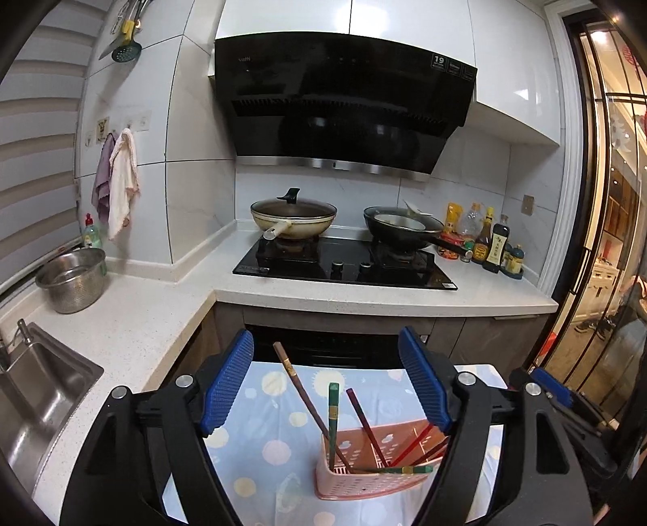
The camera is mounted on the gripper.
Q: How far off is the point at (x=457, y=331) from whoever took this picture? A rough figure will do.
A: About 74 cm from the camera.
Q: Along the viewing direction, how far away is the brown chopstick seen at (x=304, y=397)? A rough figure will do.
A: Looks like 24 cm.
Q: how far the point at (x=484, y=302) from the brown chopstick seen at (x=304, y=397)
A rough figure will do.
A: They're about 73 cm apart.
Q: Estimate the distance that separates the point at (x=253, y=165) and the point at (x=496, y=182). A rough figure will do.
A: Around 129 cm, point to point.
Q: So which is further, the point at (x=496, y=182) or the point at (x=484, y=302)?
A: The more distant is the point at (x=496, y=182).
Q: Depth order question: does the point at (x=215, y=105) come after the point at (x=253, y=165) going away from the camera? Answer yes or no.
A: No
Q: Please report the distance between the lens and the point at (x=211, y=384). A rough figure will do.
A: 8 cm or so.
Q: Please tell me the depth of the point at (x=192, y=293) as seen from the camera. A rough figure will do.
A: I'd say 62 cm.
